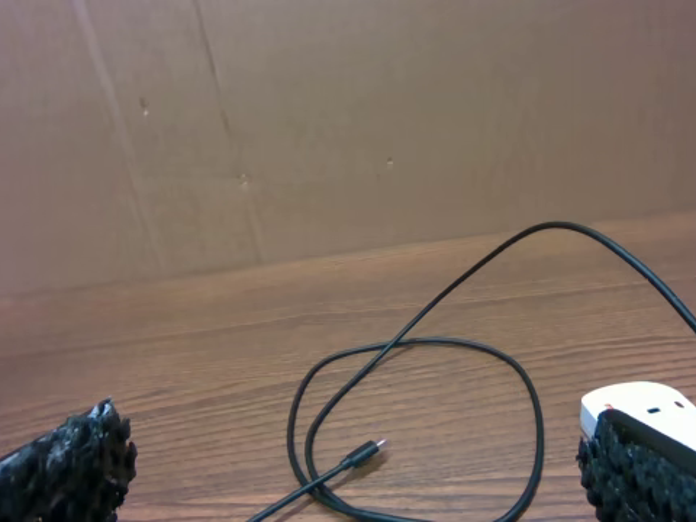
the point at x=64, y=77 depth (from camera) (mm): 583
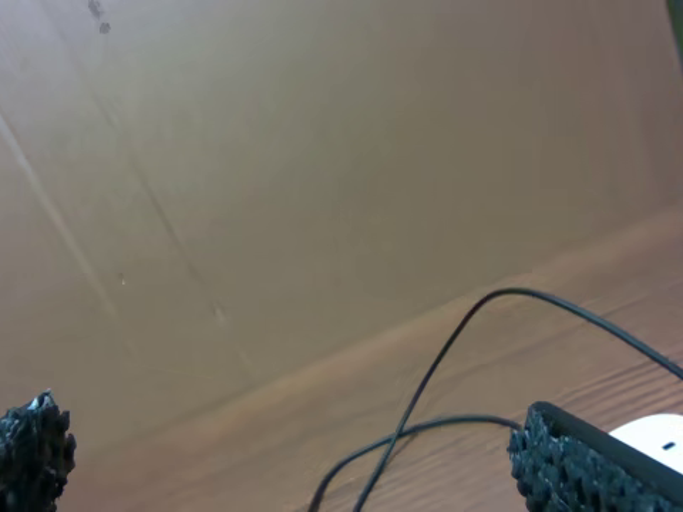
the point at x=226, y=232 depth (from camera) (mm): 615
